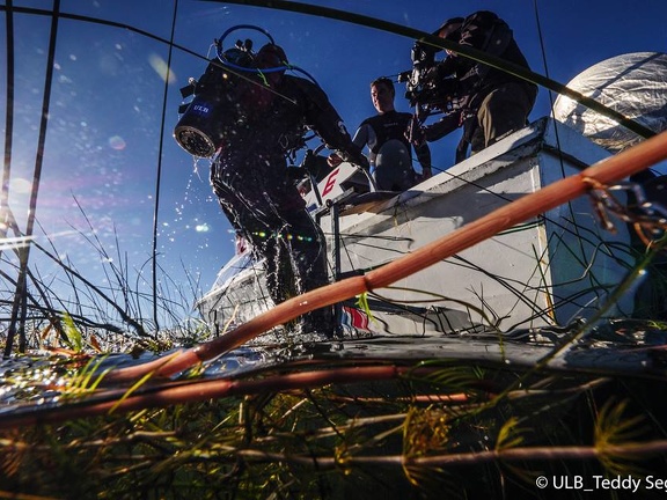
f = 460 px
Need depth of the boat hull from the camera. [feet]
12.3
